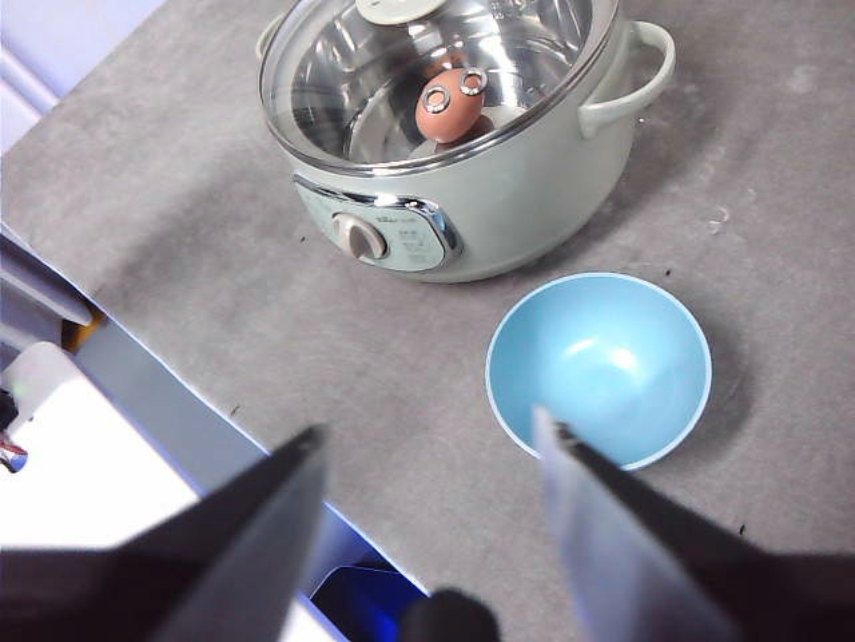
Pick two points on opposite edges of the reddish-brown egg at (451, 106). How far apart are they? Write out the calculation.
Real size ≈ 4.7 cm
Opposite edges: (417, 106), (482, 106)
Apparent size = 482 − 417 = 65 px
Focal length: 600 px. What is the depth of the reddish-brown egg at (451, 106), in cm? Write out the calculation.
Distance = focal length × real size / apparent size = 600 × 4.7 / 65 = 43.4 cm
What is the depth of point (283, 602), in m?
0.104
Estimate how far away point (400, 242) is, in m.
0.379
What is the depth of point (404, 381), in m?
0.428
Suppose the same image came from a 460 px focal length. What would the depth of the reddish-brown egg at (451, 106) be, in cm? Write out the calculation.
Distance = focal length × real size / apparent size = 460 × 4.7 / 65 = 33.3 cm
